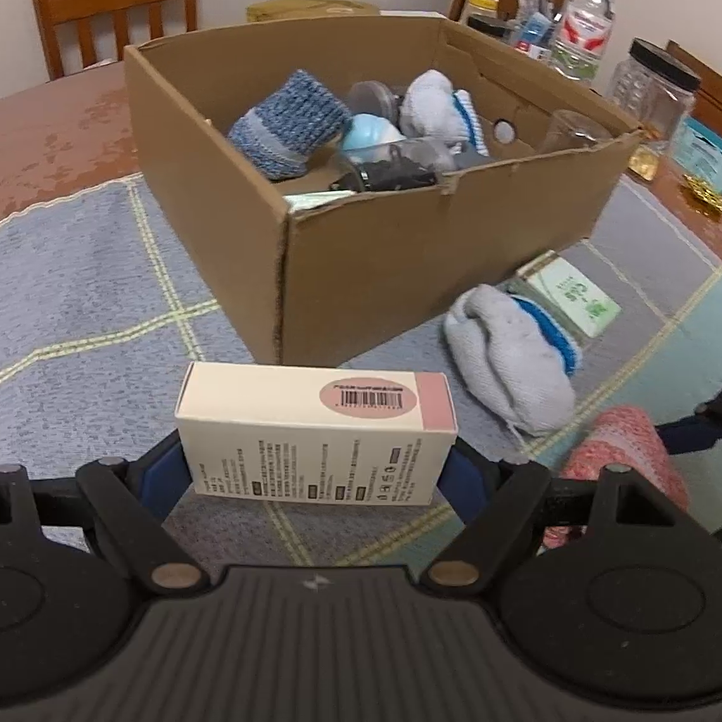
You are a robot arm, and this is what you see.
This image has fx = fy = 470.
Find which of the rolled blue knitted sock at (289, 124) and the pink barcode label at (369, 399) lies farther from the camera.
The rolled blue knitted sock is deeper.
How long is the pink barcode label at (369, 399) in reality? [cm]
Around 2.7 centimetres long.
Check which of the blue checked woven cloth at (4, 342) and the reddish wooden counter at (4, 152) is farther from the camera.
That's the reddish wooden counter.
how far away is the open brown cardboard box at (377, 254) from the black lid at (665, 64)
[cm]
Estimated: 44.9 centimetres.
